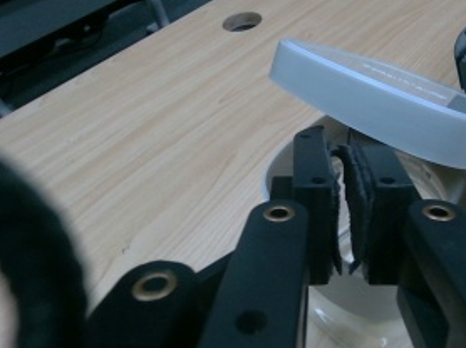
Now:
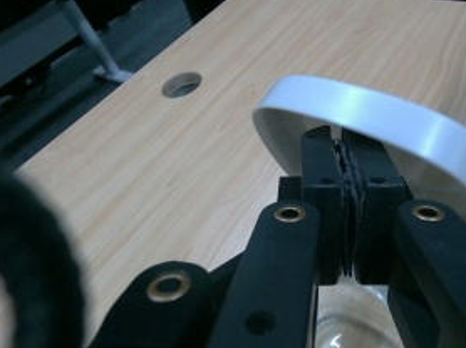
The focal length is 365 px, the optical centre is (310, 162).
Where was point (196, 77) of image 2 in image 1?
[256, 18]
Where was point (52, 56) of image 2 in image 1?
[111, 6]
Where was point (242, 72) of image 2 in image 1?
[302, 17]
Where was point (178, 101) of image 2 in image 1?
[237, 34]
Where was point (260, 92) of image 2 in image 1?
[317, 36]
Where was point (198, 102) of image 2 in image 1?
[256, 38]
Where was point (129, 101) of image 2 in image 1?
[191, 29]
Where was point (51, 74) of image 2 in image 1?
[107, 24]
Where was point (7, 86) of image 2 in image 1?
[67, 29]
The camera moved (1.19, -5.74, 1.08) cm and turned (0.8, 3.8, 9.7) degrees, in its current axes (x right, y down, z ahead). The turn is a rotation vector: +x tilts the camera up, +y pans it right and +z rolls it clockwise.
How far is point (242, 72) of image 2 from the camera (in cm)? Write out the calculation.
In image 1: (302, 17)
Lens distortion: small
With the camera's turn undone = (302, 17) rotated by (-0.8, -3.8, -9.7) degrees = (254, 27)
Parallax in y = 27 - 72 = -45 px
Pixels from centre = 27 - 162 = -135 px
Depth = (focal length × move down - pixels from centre × move ahead) / parallax = (365 × (-5.74) - (-135) × 1.08) / (-45) = (-2095.1 - (-145.8)) / (-45) = -1949.3 / (-45) = 43.3 cm
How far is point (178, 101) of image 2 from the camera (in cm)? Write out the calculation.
In image 1: (237, 34)
Lens distortion: small
With the camera's turn undone = (237, 34) rotated by (-0.8, -3.8, -9.7) degrees = (191, 54)
Parallax in y = 54 - 101 = -47 px
Pixels from centre = 54 - 162 = -108 px
Depth = (focal length × move down - pixels from centre × move ahead) / parallax = (365 × (-5.74) - (-108) × 1.08) / (-47) = (-2095.1 - (-116.64)) / (-47) = -1978.46 / (-47) = 42.1 cm
